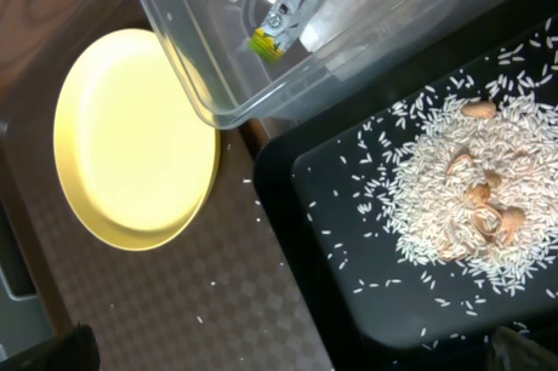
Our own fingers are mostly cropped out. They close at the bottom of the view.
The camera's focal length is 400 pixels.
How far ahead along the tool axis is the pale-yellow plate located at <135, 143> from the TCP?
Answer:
27 cm
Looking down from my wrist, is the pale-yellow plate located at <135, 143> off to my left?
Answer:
yes
